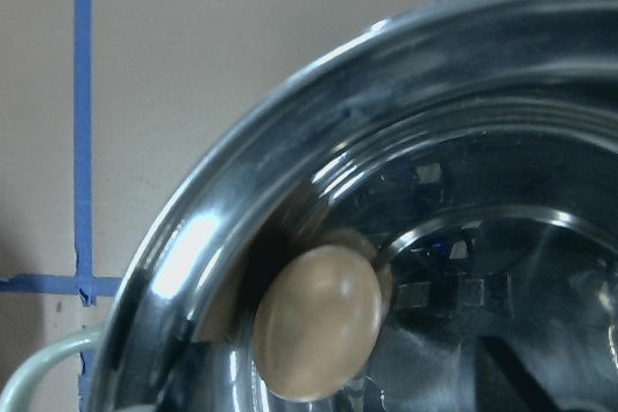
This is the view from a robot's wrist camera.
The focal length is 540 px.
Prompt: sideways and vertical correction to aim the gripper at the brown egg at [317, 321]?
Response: Left by 6 mm and up by 1 mm

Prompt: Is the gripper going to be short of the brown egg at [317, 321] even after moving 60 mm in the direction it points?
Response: No

